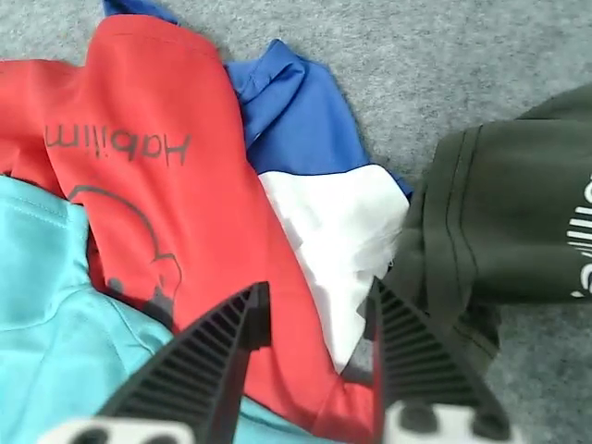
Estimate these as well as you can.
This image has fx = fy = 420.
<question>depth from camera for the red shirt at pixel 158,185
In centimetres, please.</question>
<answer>21.4 centimetres</answer>
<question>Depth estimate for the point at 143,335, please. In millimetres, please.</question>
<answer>202 millimetres</answer>
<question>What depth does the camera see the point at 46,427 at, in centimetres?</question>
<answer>20.8 centimetres</answer>
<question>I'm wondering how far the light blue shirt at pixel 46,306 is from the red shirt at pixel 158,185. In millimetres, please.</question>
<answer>95 millimetres</answer>
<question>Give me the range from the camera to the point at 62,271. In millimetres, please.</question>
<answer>231 millimetres</answer>
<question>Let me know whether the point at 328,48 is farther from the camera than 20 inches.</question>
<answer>Nope</answer>
